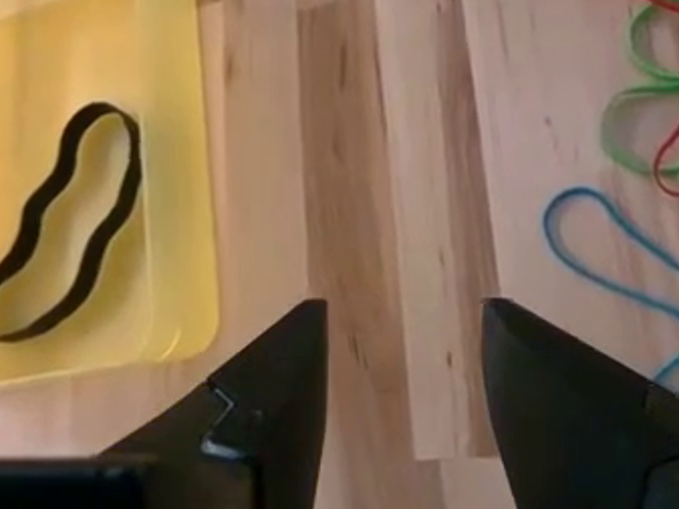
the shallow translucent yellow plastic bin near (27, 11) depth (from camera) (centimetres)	41.2
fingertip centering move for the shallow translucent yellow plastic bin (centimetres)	left by 22.1 and up by 4.0
